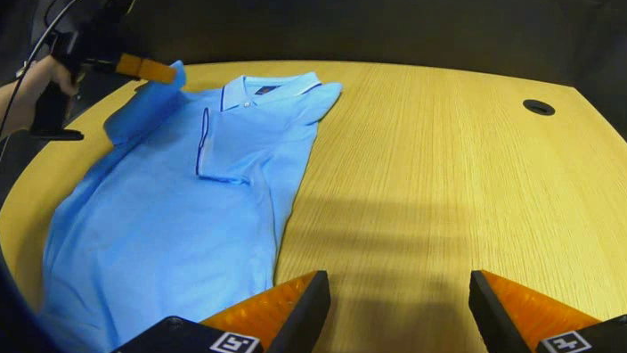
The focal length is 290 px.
Can you tell how far the light blue polo shirt at pixel (x=166, y=206) is from the camera? (in inches)
Estimated at 10.5 inches.
Please report the distance between the lens and the spot at (x=437, y=121). (in inches)
Roughly 12.7 inches from the viewpoint.
Looking at this photo, is the spot at (x=598, y=189) farther from the camera than the spot at (x=508, y=101)? Yes or no?
no
distance from camera to the wooden table at pixel (x=469, y=199)? (in inches)
It's 8.6 inches away.
need distance the light blue polo shirt at pixel (x=166, y=206) to the wooden table at pixel (x=469, y=199)
(in inches)
11.5 inches
What's the as-the-crow-flies distance from the spot at (x=437, y=121) to the spot at (x=508, y=101)? (in inches)
My estimate is 5.9 inches.
Distance from the spot at (x=261, y=99) to the spot at (x=252, y=221)? (in inches)
It's about 9.8 inches.
